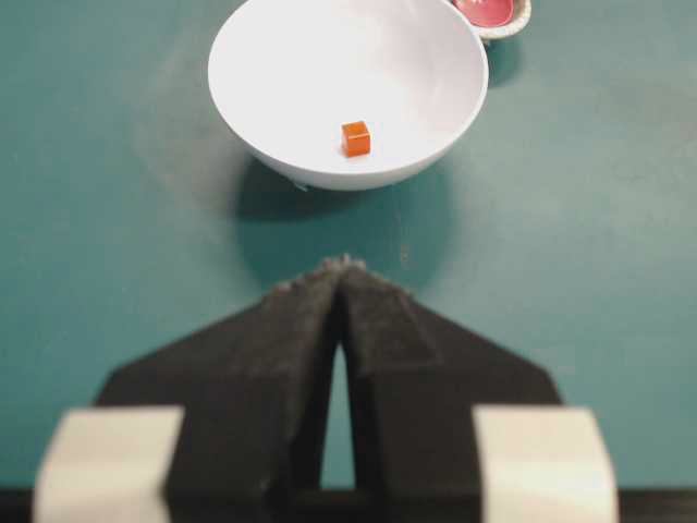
So how far away from us is the red block at (x=355, y=137) in this picture (centimetres)?
Approximately 31.9 cm.

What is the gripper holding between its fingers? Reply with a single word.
Nothing

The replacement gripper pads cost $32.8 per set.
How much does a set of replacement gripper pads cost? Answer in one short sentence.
A set costs $32.8.

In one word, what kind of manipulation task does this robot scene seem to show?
Pick-and-place

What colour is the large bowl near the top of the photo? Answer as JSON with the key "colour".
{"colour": "white"}

I need the actual distance from the red block at (x=355, y=137) to the point at (x=150, y=69), not the on-screen one. Report lengths in centimetres.
Around 12.5 cm, point to point.

is the point at (x=494, y=230) behind the point at (x=661, y=436) depth-wise
Write 1 for yes and 0 for no.
1

